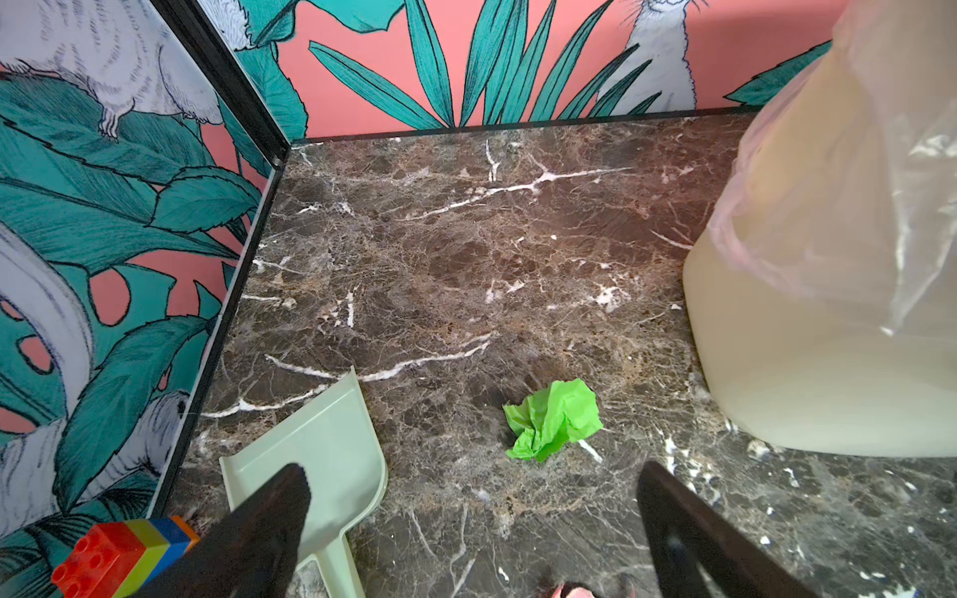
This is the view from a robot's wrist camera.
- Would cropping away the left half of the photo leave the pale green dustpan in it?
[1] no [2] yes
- [1]
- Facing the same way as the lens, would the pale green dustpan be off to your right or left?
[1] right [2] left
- [2]
